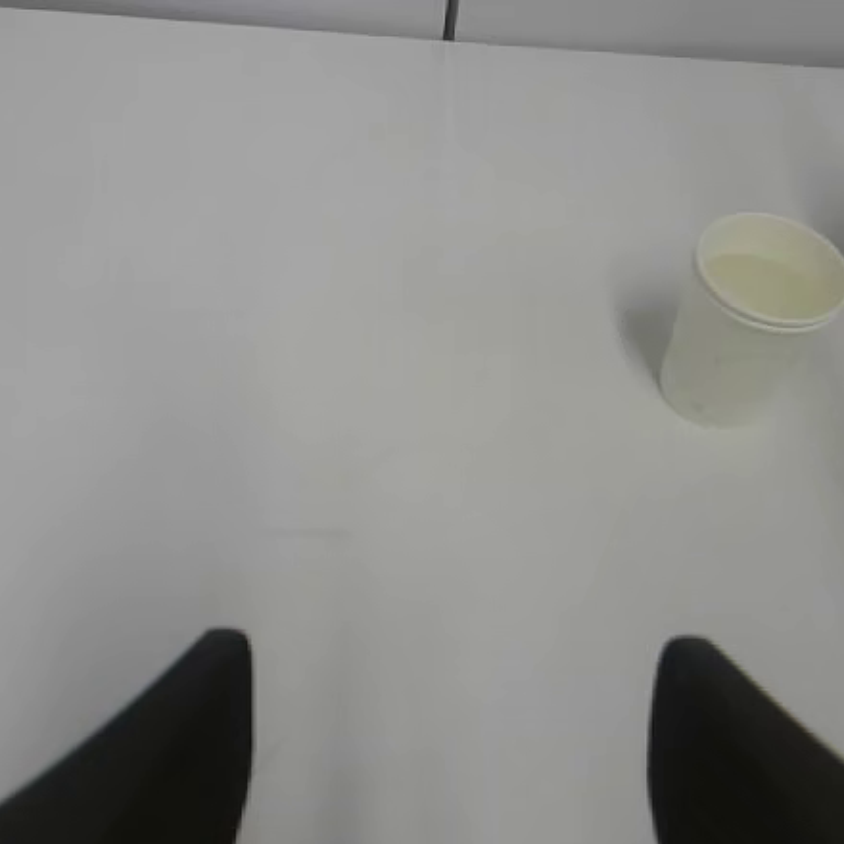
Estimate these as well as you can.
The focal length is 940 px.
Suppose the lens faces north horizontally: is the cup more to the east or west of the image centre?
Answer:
East
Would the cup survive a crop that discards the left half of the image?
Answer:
Yes
